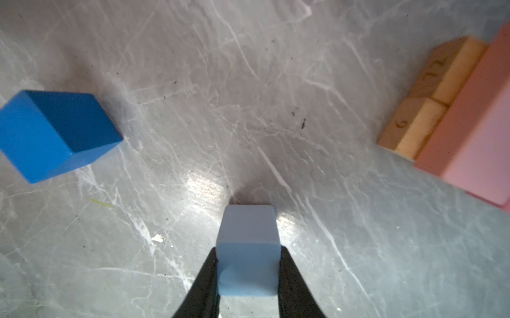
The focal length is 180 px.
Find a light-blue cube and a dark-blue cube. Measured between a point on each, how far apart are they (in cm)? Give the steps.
Light-blue cube: pixel (248, 246), depth: about 8.1 cm
Dark-blue cube: pixel (57, 128), depth: about 7.7 cm
Gap in the image plane: about 9.6 cm
Depth gap = 8.1 - 7.7 = 0.4 cm
Straight-line distance = sqrt(gap in the image plane^2 + depth gap^2) = sqrt(9.6^2 + 0.4^2) = 9.6 cm
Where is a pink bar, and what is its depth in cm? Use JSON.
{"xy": [461, 154], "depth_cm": 6.8}
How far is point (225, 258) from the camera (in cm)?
8.2
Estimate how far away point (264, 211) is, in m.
0.10
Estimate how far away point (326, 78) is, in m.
0.09
